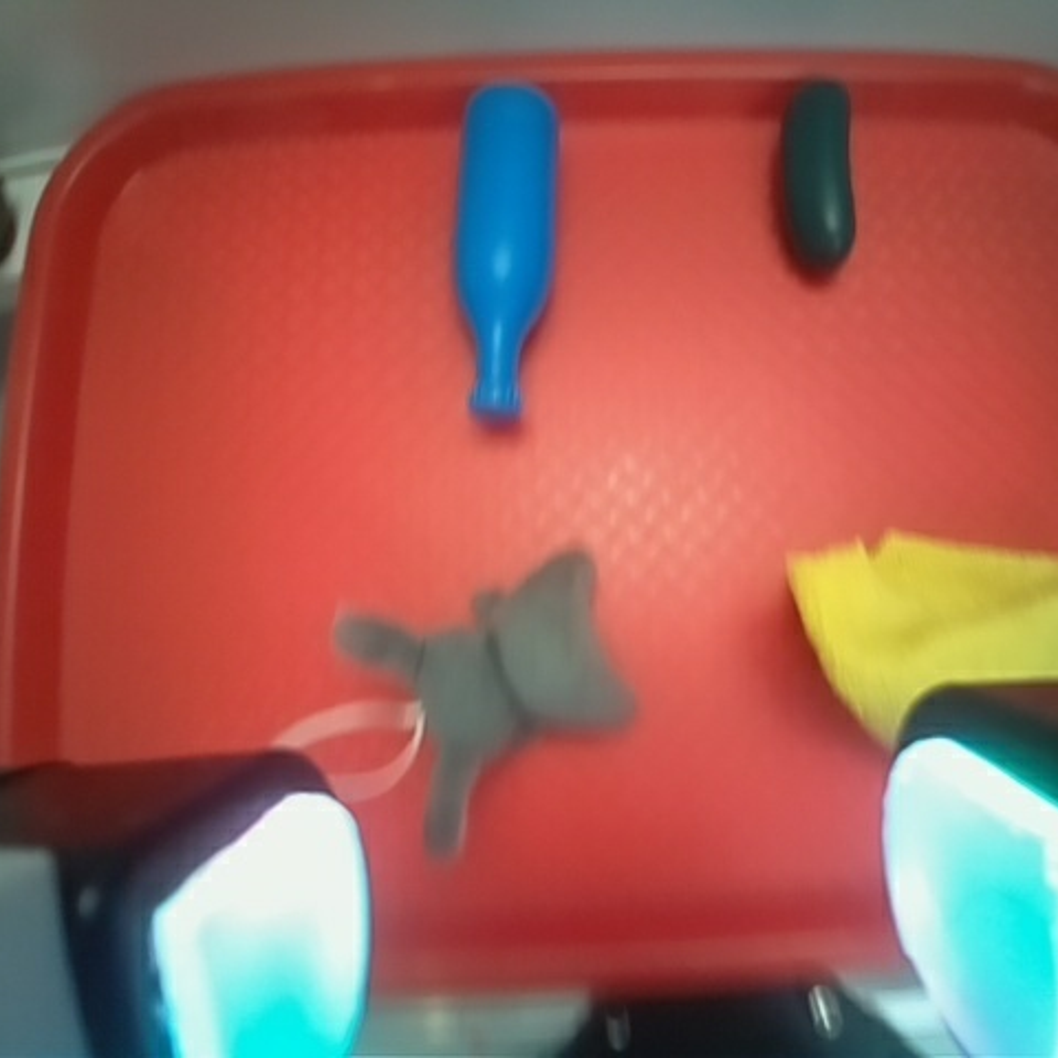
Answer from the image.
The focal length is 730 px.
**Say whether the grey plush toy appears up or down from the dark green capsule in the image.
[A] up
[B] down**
[B] down

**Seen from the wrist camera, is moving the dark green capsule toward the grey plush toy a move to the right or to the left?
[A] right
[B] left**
[B] left

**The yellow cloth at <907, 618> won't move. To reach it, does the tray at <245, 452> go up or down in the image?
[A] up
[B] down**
[B] down

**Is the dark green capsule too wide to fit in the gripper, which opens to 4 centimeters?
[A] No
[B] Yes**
[A] No

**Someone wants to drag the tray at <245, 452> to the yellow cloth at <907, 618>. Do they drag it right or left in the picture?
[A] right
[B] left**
[A] right

